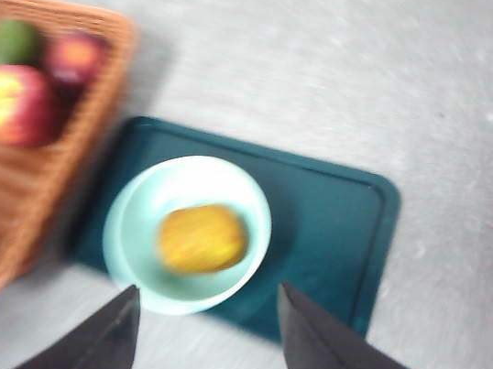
shift to point the gripper at the golden oval fruit at column 9, row 45:
left by 18.7 centimetres / up by 6.5 centimetres
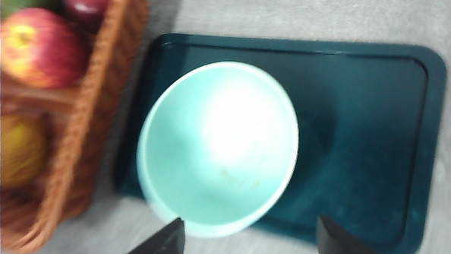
shift to point the gripper at the red-yellow apple at column 38, row 49:
left by 18.3 centimetres / up by 4.2 centimetres
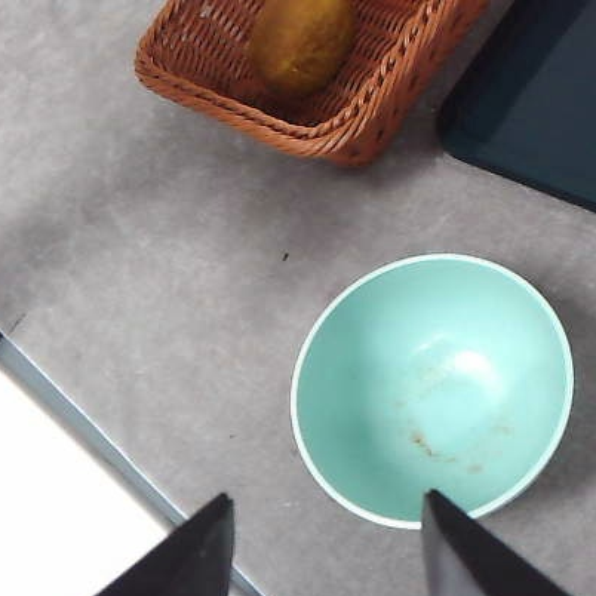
shift to point the gripper at the golden oval fruit at column 301, row 39:
left by 1.3 centimetres / up by 10.1 centimetres
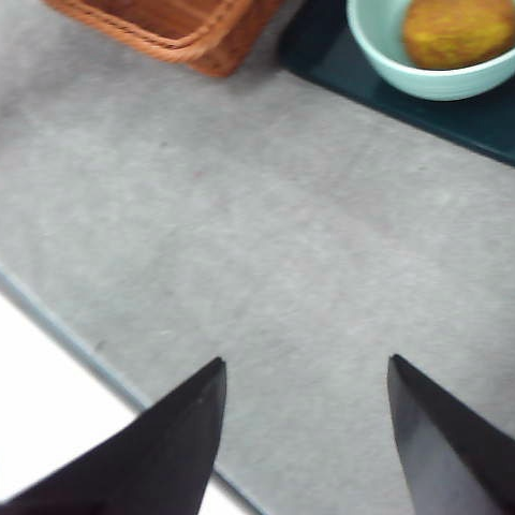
shift to point the gripper at the teal bowl at column 441, row 85:
right by 7.7 centimetres / up by 6.3 centimetres
